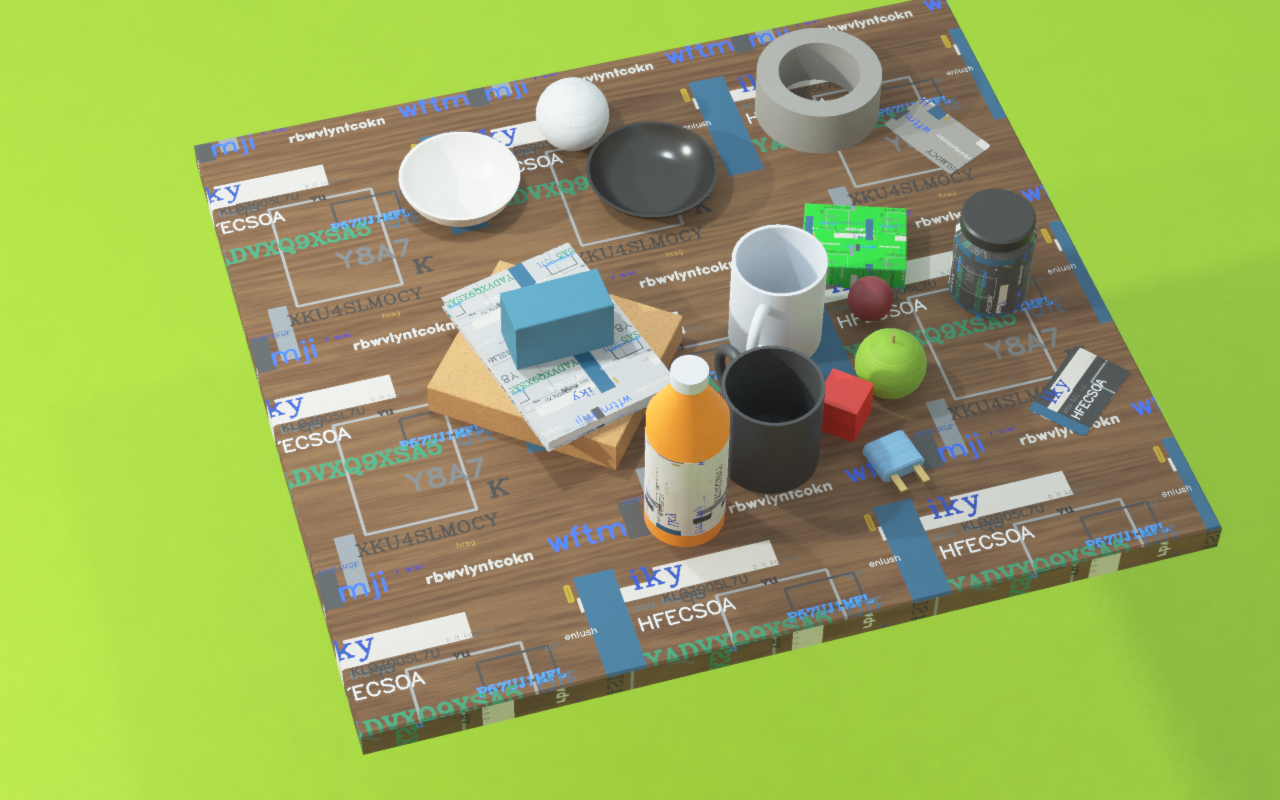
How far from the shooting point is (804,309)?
8.316 feet

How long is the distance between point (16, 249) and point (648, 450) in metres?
1.433

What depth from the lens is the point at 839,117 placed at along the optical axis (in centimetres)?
271.7

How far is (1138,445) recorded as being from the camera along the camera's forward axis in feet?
8.324

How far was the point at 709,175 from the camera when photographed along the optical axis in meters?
2.702

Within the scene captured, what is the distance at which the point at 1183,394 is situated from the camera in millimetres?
3472

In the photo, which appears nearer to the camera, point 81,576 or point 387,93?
point 81,576

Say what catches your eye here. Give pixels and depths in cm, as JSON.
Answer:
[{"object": "card", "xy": [937, 135], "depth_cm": 276.4}, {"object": "charger", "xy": [895, 459], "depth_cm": 250.6}]

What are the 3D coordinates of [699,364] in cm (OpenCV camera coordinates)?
(4.7, -2.8, 234.3)

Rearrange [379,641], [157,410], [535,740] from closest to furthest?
[379,641] < [535,740] < [157,410]

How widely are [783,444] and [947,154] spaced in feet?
1.414

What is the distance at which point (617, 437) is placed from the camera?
8.188 ft

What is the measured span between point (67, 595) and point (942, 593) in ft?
3.976

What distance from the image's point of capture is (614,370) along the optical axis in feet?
8.283

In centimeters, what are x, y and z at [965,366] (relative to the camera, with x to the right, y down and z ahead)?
(28.2, -2.9, 259.0)

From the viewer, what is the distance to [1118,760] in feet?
10.353

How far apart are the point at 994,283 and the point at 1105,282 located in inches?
40.45

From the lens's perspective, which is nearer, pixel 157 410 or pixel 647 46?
pixel 157 410
